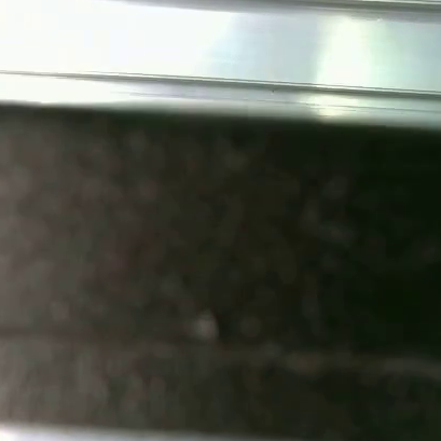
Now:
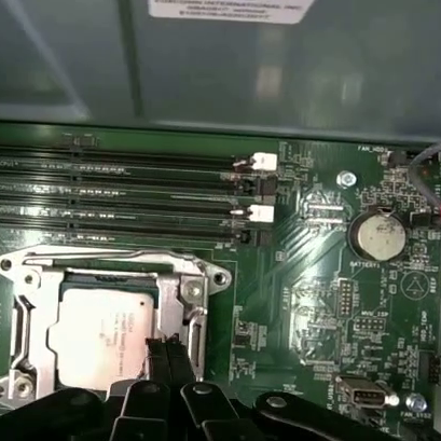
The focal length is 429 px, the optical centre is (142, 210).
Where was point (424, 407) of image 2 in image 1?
out of view
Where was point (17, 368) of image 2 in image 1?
out of view
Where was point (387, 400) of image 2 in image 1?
out of view
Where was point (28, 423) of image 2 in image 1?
on the gripper
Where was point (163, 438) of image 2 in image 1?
on the gripper
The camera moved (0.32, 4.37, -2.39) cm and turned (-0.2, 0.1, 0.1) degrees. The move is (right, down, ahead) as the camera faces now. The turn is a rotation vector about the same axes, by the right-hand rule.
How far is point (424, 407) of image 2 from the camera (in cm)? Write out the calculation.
Match in image 1: out of view, so can't triangulate
Depth ≈ 18.1 cm
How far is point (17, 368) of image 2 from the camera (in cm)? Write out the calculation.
Match in image 1: out of view, so can't triangulate
Depth ≈ 18.4 cm
